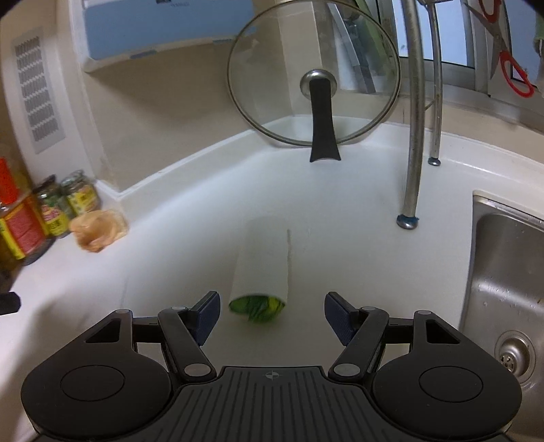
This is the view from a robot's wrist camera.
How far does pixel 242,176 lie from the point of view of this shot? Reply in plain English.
The distance between the lens and pixel 242,176 is 46.5 centimetres.
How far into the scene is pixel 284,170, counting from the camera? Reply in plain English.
The distance from the camera to pixel 284,170 is 45.8 centimetres.
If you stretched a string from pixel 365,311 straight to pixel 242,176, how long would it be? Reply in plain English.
From pixel 365,311 to pixel 242,176 it is 40.4 centimetres.
